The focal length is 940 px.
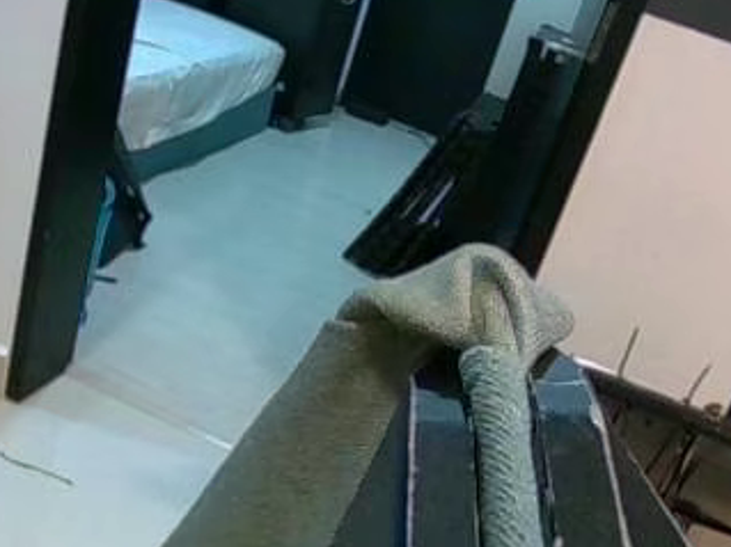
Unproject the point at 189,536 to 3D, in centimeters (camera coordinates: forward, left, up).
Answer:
(11.2, 2.1, -3.1)

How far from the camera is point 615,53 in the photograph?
3.950ft

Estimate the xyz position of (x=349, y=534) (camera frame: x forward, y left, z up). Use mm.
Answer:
(78, 1, -22)

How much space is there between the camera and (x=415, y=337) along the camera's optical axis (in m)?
0.109

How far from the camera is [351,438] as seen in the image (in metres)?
0.110

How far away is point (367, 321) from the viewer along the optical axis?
115 millimetres

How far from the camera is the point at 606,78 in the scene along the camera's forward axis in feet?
3.997

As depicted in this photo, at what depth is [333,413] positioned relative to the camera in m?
0.112

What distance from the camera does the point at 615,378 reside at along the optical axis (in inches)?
37.31

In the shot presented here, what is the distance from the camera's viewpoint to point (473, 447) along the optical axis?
0.281 feet

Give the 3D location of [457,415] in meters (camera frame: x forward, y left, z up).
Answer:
(0.092, -0.009, -0.014)

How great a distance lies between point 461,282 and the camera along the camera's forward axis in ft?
0.349
